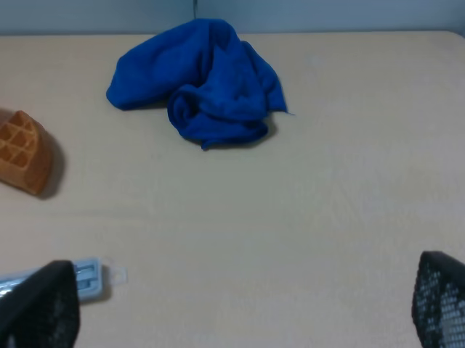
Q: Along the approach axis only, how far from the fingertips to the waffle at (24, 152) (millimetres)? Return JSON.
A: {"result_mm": 338}
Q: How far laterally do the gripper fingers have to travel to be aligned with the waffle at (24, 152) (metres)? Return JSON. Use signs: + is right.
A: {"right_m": -0.21}
